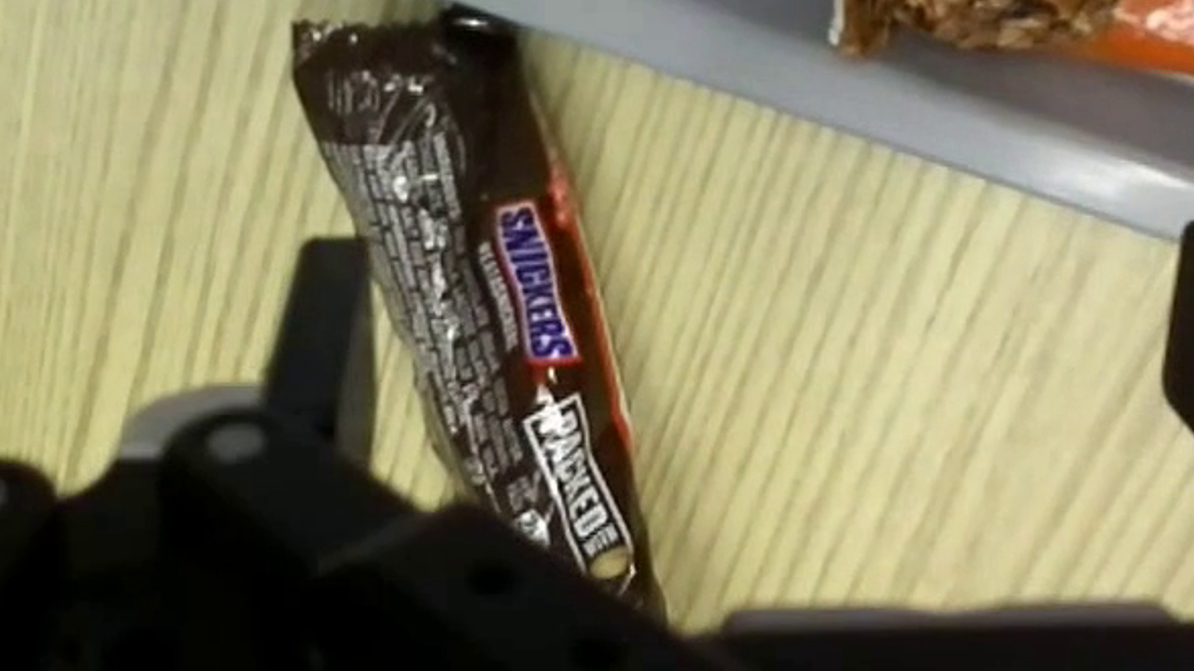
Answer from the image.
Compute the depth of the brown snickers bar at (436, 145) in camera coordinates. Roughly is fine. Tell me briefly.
226 mm from the camera.
